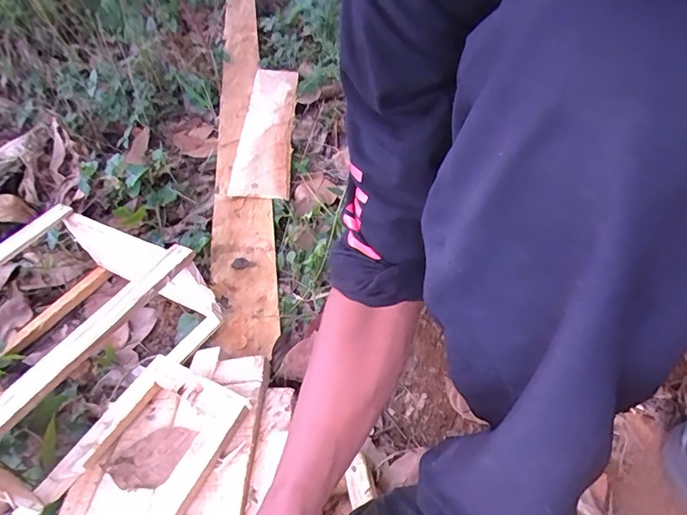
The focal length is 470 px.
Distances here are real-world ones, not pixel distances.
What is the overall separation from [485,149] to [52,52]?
1.624 meters

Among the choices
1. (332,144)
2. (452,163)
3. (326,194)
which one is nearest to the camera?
(452,163)

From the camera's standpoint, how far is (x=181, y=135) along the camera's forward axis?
1204mm

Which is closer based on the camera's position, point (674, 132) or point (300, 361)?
point (674, 132)

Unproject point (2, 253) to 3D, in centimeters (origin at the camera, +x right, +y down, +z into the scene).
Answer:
(-47.1, -0.6, 64.9)

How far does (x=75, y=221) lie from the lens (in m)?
0.690

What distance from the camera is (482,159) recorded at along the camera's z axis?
18.5 cm

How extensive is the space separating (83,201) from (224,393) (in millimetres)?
590

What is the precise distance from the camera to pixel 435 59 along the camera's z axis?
0.836ft

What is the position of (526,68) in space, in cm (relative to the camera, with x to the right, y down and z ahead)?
(6.4, -6.6, 16.5)

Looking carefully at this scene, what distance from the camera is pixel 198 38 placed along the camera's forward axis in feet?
5.068

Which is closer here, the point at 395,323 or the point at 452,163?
the point at 452,163

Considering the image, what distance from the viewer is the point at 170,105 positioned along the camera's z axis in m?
1.302

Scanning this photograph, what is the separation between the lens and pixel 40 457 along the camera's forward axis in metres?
0.577

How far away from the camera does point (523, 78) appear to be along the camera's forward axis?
0.546ft

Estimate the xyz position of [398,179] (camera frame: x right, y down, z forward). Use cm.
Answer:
(3.7, -5.2, 31.3)

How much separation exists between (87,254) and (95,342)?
370mm

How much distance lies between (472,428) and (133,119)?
1.092m

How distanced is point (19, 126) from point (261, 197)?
2.577ft

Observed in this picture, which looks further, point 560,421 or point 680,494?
point 680,494

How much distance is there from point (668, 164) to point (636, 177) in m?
0.011

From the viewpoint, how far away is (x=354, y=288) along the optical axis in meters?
0.362

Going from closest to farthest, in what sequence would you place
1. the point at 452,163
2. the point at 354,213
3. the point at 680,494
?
the point at 452,163 → the point at 354,213 → the point at 680,494
